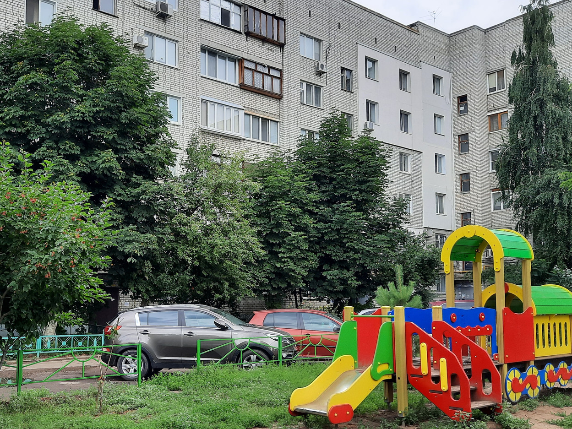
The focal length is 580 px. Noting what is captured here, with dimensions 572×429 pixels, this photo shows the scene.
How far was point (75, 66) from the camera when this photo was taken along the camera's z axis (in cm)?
1742

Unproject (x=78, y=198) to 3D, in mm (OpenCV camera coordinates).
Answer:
(-3091, -237, 8493)

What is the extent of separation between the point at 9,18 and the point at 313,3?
17.7 meters

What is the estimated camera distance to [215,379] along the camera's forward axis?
10.8 meters

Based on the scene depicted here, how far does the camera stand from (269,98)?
3139 cm

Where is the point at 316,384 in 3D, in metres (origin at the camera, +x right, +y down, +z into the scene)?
(0.42, 2.41, 8.20)

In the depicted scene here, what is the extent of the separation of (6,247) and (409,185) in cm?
3261

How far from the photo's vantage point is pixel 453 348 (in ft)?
28.5

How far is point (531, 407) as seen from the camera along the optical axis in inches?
380

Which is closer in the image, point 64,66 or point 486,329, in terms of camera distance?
point 486,329

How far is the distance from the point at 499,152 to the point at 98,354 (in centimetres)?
3411

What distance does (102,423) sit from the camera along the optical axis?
769cm

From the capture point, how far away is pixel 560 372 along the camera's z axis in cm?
1080

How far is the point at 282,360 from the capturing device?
13044 millimetres

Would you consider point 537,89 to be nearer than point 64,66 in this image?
No

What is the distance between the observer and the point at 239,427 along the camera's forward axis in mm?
7642

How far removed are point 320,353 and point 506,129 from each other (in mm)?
30218

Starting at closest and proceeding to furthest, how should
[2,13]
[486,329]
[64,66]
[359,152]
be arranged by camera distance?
[486,329] → [64,66] → [2,13] → [359,152]

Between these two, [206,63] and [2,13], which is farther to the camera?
[206,63]

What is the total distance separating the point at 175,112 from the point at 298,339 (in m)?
15.7

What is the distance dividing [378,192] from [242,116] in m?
8.01

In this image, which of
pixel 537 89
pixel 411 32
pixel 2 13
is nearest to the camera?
pixel 2 13

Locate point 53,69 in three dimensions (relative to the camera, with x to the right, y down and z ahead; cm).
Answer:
(-703, -438, 1739)
